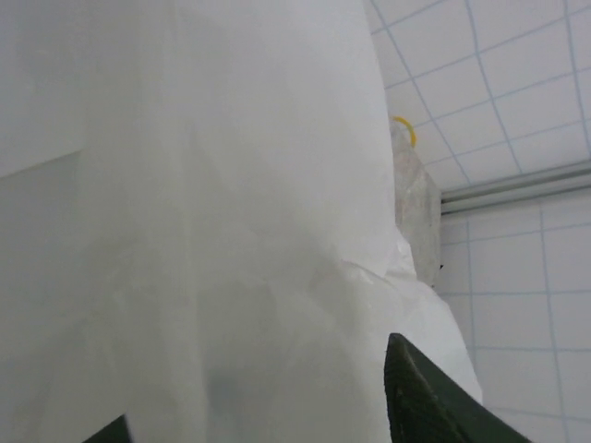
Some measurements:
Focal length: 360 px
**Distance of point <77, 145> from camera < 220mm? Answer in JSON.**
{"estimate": true}

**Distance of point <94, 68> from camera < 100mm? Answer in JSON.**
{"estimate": false}

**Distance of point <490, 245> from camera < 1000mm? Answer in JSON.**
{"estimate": true}

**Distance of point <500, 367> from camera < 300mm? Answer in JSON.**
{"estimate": false}

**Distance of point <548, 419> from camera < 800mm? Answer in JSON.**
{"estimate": true}

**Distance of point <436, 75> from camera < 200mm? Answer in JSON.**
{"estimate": false}

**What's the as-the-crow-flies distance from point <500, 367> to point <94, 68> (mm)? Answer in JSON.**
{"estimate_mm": 512}

